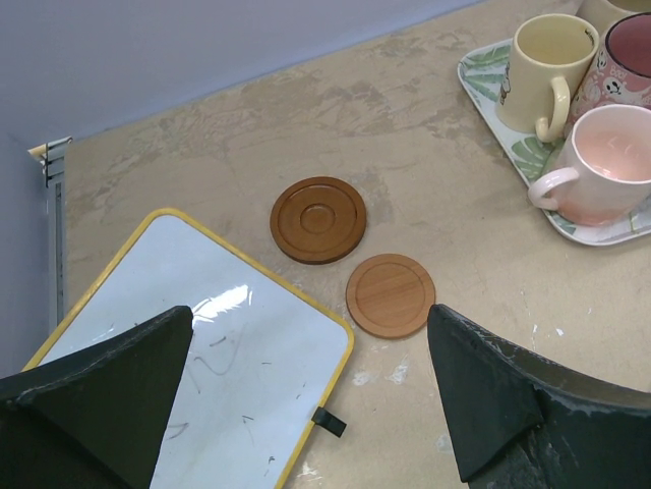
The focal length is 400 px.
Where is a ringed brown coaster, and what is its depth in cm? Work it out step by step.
Location: (317, 223)
Opposite edges: (271, 220), (365, 220)
Size in the image = 365 − 271 = 94 px
True size ≈ 10.8 cm
Distance from the camera = focal length × true size ÷ size in the image = 400 × 10.8 ÷ 94 = 46.0 cm
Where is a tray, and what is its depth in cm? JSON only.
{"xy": [482, 66], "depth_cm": 52.2}
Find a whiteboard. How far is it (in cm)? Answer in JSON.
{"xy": [268, 356], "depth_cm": 33.5}
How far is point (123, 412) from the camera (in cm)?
9.7
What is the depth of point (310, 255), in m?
0.429
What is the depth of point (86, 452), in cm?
8.3
